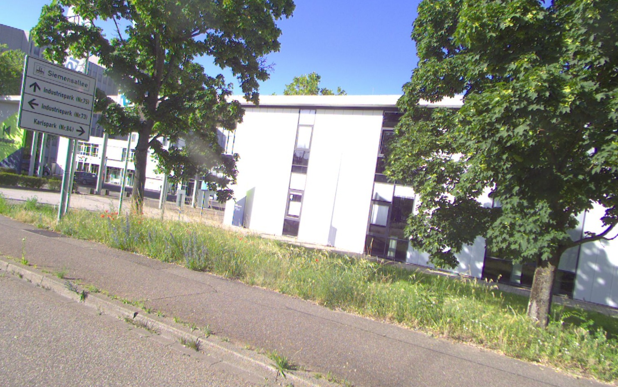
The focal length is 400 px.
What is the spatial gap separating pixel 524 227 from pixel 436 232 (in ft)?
9.30

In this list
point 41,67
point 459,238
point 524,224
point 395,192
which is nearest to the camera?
point 524,224

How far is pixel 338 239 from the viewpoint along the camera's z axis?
75.4ft

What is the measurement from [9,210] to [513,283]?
66.1 ft

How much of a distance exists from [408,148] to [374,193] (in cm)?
1249

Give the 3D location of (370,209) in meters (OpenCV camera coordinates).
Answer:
(3.32, 0.87, 22.23)

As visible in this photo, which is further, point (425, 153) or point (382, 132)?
point (382, 132)

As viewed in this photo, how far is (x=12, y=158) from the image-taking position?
144ft

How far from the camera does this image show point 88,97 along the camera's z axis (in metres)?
11.5

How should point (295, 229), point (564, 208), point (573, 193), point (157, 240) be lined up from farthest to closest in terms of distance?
point (295, 229) → point (157, 240) → point (564, 208) → point (573, 193)

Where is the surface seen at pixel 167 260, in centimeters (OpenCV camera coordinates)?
(-291, 132, 816)

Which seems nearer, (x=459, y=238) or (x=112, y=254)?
(x=112, y=254)

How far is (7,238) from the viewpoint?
323 inches

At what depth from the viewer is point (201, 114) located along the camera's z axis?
41.6ft

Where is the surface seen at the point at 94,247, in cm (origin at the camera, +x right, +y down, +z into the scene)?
(-476, 114, 878)

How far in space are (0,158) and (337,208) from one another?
139ft

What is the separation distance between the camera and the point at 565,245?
293 inches

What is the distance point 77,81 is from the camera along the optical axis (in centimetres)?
1117

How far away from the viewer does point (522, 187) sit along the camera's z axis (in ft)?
20.7

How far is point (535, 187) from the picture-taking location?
6.20 m

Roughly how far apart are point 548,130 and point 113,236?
28.2ft

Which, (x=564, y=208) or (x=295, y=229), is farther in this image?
(x=295, y=229)

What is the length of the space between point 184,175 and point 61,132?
433cm
